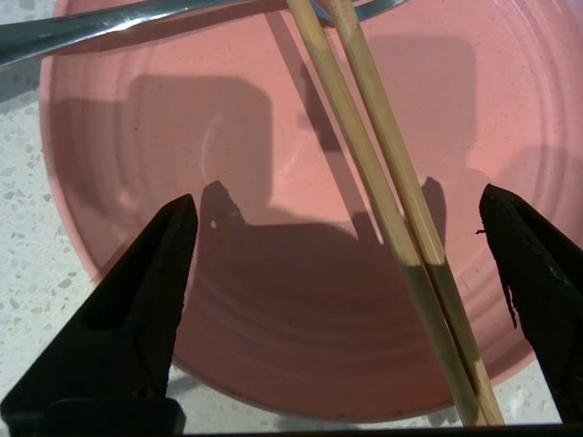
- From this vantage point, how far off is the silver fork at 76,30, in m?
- 0.138 m
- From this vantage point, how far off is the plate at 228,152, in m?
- 0.160 m
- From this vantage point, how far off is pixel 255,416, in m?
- 0.162 m
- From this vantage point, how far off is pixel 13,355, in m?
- 0.155 m
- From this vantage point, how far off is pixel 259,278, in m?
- 0.154 m
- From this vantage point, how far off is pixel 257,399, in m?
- 0.130 m
